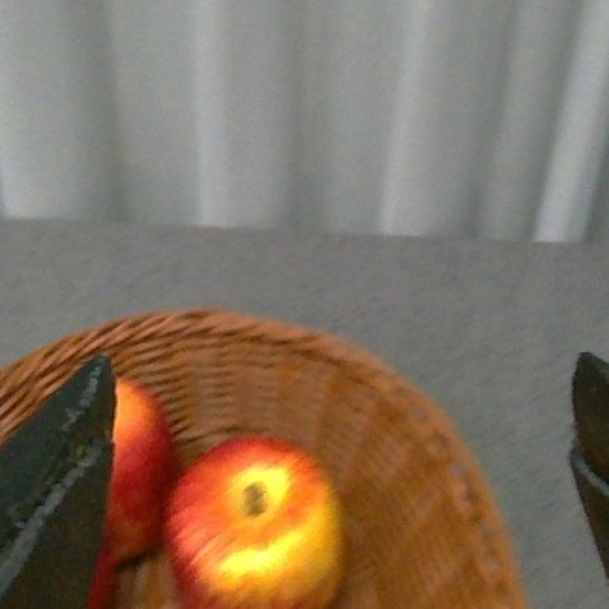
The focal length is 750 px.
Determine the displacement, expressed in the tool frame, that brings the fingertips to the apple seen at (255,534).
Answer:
left: 1.1 centimetres / down: 16.3 centimetres / forward: 9.4 centimetres
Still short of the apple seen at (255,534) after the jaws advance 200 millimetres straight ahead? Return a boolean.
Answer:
false
